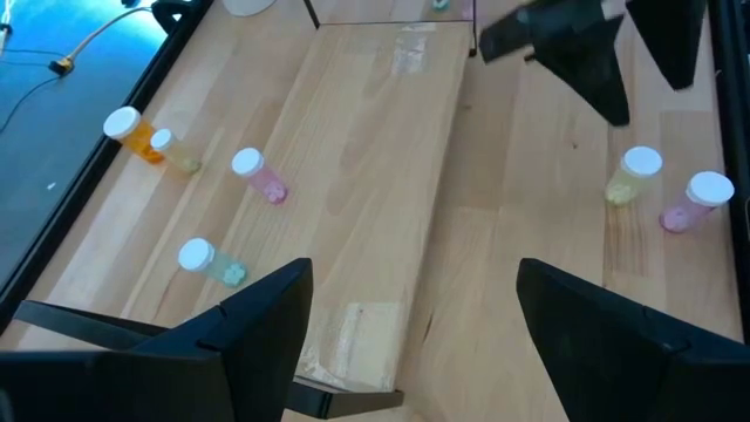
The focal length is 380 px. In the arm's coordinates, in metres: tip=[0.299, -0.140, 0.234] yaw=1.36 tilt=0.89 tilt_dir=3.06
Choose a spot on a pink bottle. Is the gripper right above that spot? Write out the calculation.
Pink bottle: pixel (709, 191)
Spot straight below the gripper: (438, 382)
Gap right in the image ≈ 0.210 m
Gap up in the image ≈ 0.117 m
Image right, in the arm's axes = (cos(yaw), sin(yaw)) = (cos(1.36), sin(1.36)) = (0.209, 0.978)
Image up, in the arm's axes = (-sin(yaw), cos(yaw)) = (-0.978, 0.209)
Move = gap right × image right + gap up × image up = 0.210 × (0.209, 0.978) + 0.117 × (-0.978, 0.209) = (-0.071, 0.230) m
New position = tip + move = (0.299, -0.140) + (-0.071, 0.230) = (0.228, 0.090) m
Distance to move = √((-0.071)² + 0.230²) = 0.241 m
Lined up (within 0.02 m)? 0.241 ≥ 0.02, so no
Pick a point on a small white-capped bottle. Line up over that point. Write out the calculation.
Small white-capped bottle: pixel (639, 168)
Spot straight below the gripper: (438, 382)
Gap right in the image ≈ 0.171 m
Gap up in the image ≈ 0.144 m
Image right, in the arm's axes = (cos(yaw), sin(yaw)) = (cos(1.36), sin(1.36)) = (0.209, 0.978)
Image up, in the arm's axes = (-sin(yaw), cos(yaw)) = (-0.978, 0.209)
Move = gap right × image right + gap up × image up = 0.171 × (0.209, 0.978) + 0.144 × (-0.978, 0.209) = (-0.105, 0.197) m
New position = tip + move = (0.299, -0.140) + (-0.105, 0.197) = (0.194, 0.057) m
Distance to move = √((-0.105)² + 0.197²) = 0.223 m
Lined up before the move (within 0.02 m)? 0.223 ≥ 0.02, so no
